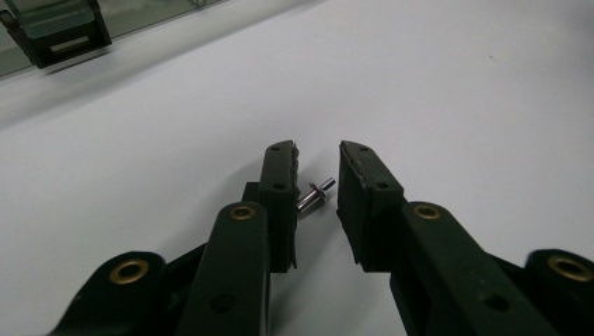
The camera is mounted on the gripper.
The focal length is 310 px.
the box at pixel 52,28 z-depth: 99 mm
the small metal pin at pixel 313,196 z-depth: 108 mm
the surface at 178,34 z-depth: 137 mm
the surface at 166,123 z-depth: 115 mm
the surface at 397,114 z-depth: 141 mm
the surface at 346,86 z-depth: 143 mm
